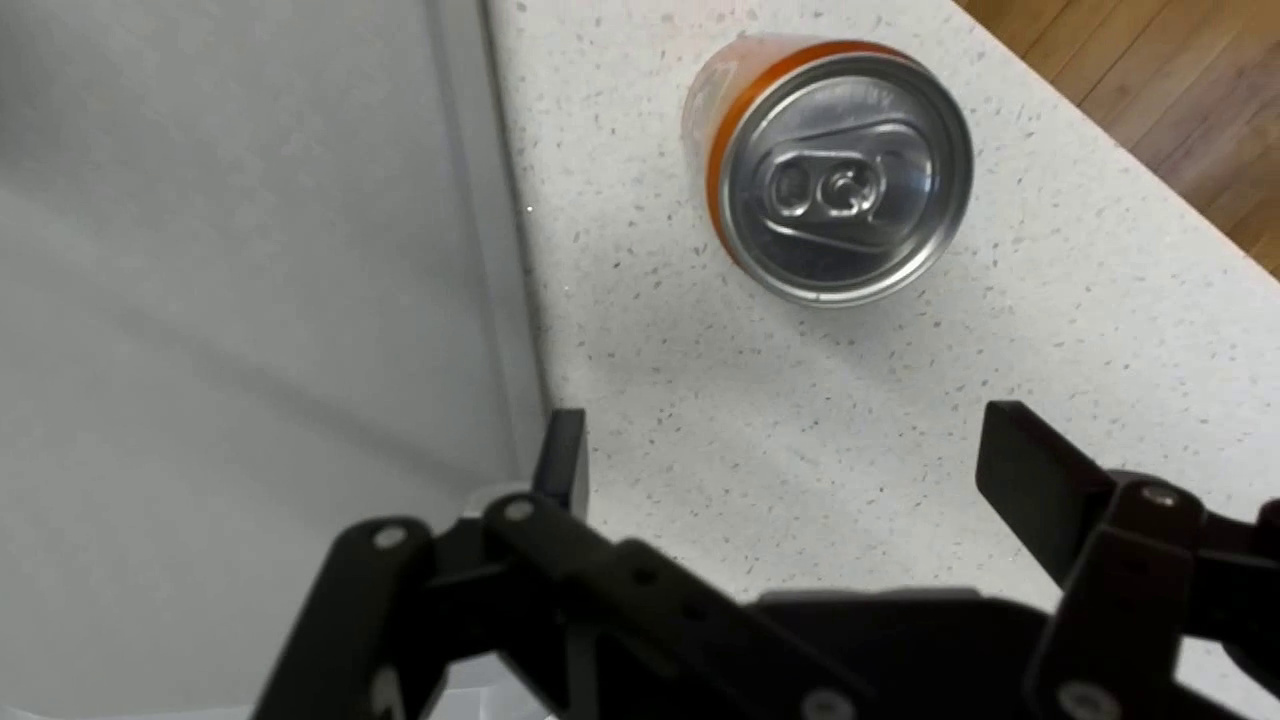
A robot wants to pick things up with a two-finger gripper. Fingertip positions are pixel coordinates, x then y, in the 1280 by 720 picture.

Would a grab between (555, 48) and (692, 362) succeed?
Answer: No

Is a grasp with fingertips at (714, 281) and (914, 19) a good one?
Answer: Yes

